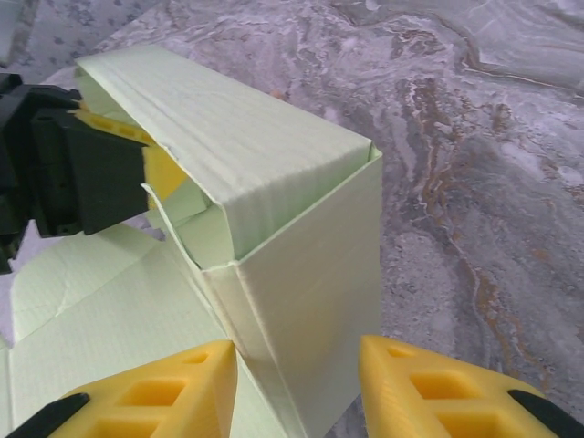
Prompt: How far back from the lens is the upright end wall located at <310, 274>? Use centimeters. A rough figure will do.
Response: 8 centimeters

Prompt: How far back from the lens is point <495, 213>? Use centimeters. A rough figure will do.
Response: 24 centimeters

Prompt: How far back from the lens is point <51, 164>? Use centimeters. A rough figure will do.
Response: 16 centimeters

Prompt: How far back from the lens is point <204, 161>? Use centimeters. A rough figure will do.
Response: 8 centimeters

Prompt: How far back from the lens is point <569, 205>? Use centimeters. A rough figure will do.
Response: 23 centimeters

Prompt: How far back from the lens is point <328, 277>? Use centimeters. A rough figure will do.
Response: 9 centimeters

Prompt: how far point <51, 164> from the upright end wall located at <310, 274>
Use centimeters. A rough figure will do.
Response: 15 centimeters

